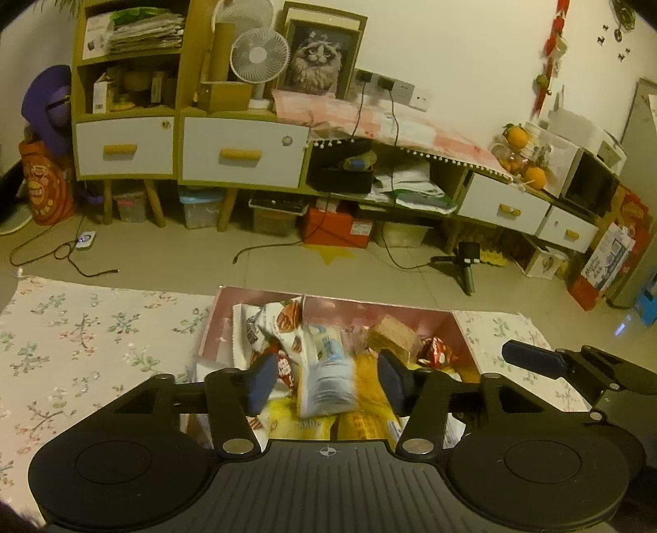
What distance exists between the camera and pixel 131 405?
72 millimetres

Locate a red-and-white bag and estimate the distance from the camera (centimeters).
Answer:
(283, 324), 25.0 centimeters

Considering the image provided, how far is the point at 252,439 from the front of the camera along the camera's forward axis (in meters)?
0.063

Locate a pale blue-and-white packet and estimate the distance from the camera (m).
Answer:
[327, 377], 0.215 m

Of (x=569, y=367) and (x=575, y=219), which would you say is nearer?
(x=569, y=367)

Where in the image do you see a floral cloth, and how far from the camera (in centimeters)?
(82, 336), 23.8 centimeters

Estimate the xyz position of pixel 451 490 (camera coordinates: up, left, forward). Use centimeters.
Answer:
(-3.9, -2.3, 4.5)

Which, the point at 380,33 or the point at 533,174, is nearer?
the point at 380,33

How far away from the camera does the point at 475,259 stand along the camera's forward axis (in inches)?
39.20

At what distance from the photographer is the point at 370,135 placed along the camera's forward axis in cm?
81.8

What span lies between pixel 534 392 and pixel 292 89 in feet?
3.546

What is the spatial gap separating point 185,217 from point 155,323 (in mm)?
769

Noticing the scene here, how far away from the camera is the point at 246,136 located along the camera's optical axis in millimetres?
769

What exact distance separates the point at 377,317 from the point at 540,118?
1.441 m

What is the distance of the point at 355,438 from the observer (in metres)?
0.188

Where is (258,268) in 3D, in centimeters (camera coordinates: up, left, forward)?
(4.5, 21.1, 89.5)

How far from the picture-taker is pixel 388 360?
12.1cm

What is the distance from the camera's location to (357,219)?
39.88 inches

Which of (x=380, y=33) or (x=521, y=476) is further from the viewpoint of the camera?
(x=380, y=33)

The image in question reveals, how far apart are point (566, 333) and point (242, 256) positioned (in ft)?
4.256
